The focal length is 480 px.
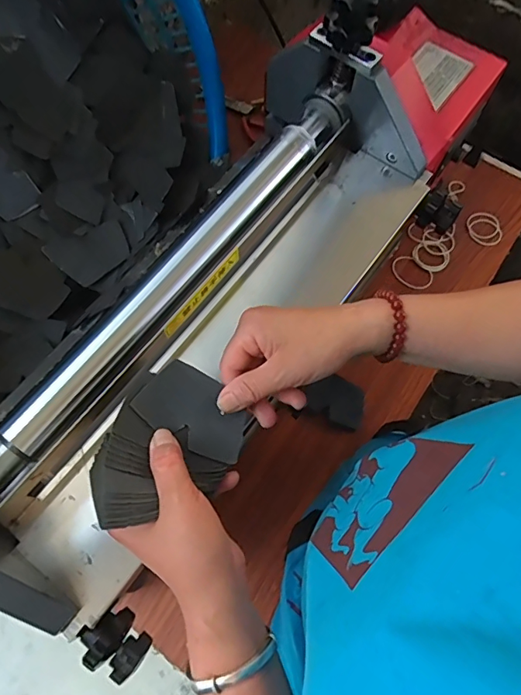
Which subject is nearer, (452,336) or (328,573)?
(328,573)

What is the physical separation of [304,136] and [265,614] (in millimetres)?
501

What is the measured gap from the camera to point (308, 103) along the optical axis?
1.631ft

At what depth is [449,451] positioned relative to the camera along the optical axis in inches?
10.69

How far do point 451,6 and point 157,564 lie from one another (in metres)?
0.970

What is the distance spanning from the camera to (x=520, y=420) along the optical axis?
245 mm

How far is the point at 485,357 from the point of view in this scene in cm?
36.0

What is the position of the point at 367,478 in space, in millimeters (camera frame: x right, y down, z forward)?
(76, 92, 341)

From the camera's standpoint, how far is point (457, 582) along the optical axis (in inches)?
7.52

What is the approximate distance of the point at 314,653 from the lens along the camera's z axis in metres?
0.237

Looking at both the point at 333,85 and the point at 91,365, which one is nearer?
the point at 91,365

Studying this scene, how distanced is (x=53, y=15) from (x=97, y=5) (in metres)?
0.050

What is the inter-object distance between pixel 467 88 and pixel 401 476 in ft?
1.652

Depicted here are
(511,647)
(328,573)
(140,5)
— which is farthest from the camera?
(140,5)

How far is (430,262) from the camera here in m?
0.698

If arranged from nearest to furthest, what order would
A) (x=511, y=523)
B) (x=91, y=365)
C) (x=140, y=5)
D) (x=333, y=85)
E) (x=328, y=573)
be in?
1. (x=511, y=523)
2. (x=328, y=573)
3. (x=91, y=365)
4. (x=333, y=85)
5. (x=140, y=5)

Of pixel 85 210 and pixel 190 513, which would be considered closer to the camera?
pixel 190 513

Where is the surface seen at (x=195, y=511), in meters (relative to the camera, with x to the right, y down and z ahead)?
(-0.041, 0.104, 0.305)

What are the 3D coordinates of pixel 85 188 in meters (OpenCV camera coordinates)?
(-0.205, -0.187, 0.567)

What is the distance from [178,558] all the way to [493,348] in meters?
0.265

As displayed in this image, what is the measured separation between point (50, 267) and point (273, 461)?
1.190 ft

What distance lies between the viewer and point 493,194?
73.3 centimetres

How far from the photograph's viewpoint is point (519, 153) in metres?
1.205
